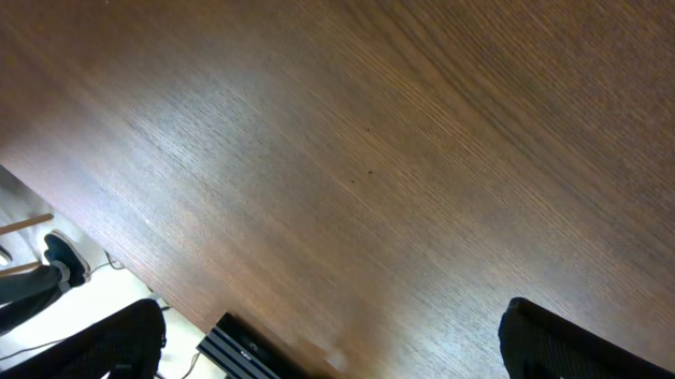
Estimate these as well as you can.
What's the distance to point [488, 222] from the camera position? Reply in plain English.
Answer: From the lens, point [488, 222] is about 10.1 in away.
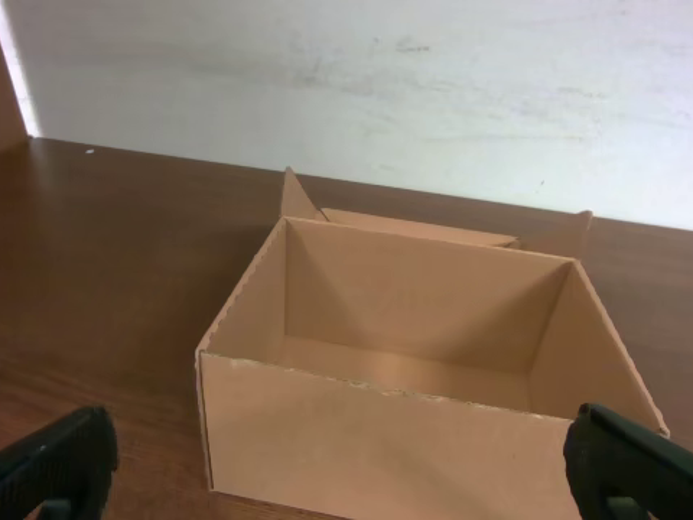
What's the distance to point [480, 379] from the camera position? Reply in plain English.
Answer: From the lens, point [480, 379] is about 13.2 in away.
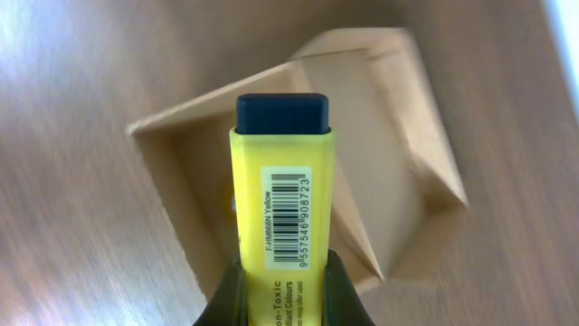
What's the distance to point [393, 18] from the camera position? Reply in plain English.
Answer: From the lens, point [393, 18] is about 13.2 in away.
